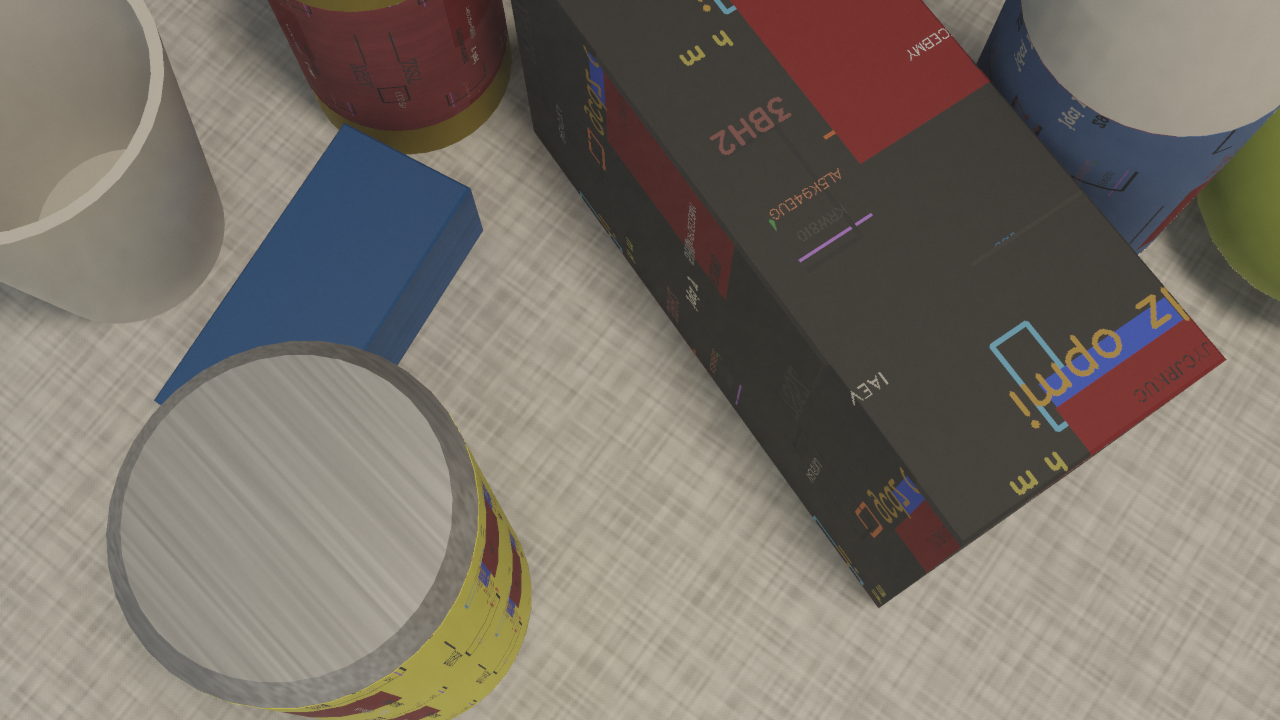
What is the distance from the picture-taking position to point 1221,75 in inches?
9.44

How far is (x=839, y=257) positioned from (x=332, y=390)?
0.344 feet

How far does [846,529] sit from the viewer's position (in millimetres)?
329

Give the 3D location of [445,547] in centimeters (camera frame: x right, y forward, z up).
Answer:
(-3.4, 23.2, -3.2)

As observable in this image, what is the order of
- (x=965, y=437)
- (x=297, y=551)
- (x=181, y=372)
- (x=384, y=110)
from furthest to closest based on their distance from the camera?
(x=384, y=110)
(x=181, y=372)
(x=965, y=437)
(x=297, y=551)

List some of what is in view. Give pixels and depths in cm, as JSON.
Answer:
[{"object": "box", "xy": [860, 255], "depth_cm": 27.3}, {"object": "can", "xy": [317, 541], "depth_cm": 23.2}]

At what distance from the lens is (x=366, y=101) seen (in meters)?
0.359

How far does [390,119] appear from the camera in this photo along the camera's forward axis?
0.368 m

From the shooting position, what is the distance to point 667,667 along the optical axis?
0.345 metres

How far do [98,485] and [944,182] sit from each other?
0.773 feet

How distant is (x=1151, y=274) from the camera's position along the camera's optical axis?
27.1 centimetres

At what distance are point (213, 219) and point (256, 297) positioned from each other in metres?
0.036

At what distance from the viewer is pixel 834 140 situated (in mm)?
281

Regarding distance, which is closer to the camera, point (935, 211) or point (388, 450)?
point (388, 450)

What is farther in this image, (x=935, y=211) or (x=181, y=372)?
(x=181, y=372)

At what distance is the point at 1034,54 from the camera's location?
0.269 meters

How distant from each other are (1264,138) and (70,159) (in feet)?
1.048

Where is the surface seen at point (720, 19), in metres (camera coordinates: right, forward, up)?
(0.017, 0.290, 0.074)
